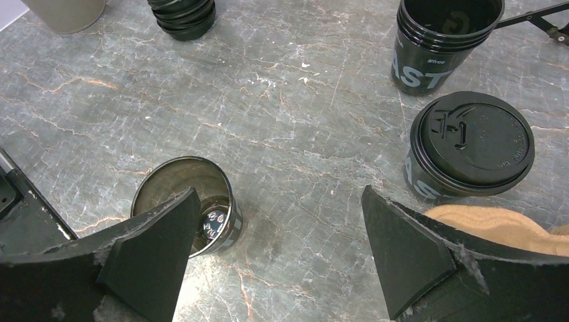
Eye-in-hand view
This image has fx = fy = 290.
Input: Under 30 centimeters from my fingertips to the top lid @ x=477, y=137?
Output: yes
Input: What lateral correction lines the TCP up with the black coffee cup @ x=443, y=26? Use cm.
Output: 18.2 centimeters right, more or less.
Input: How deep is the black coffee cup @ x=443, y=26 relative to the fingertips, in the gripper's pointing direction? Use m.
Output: 0.241 meters ahead.
